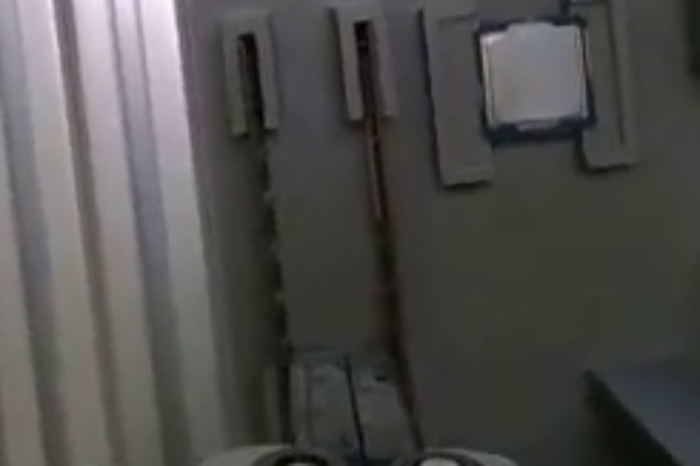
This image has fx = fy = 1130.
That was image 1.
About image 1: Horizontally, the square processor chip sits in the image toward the right.
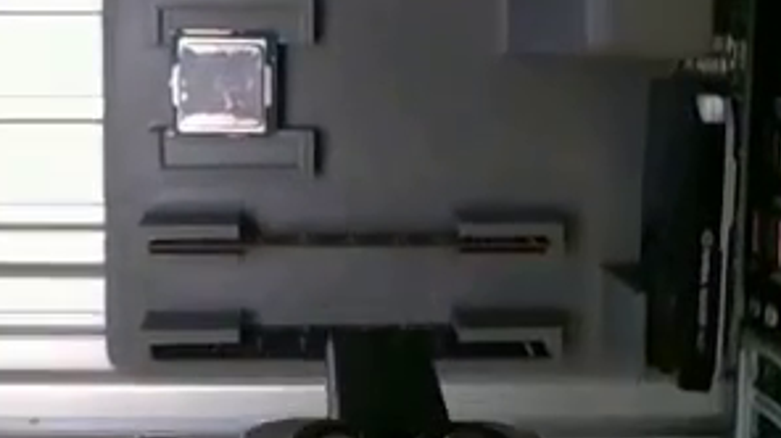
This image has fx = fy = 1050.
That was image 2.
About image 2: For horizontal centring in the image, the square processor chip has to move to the right.
